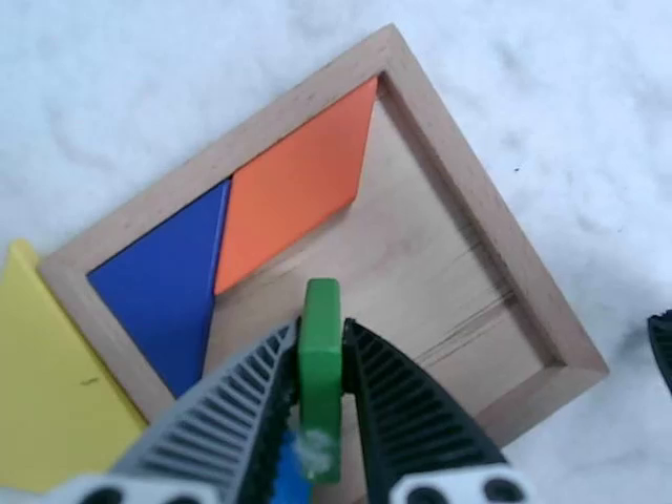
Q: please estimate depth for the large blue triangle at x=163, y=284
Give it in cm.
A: 13.6
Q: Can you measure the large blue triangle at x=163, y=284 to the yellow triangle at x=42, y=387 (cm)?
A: 4.3
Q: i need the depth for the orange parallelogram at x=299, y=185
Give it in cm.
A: 13.7
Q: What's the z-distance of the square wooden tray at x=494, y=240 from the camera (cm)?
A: 14.2
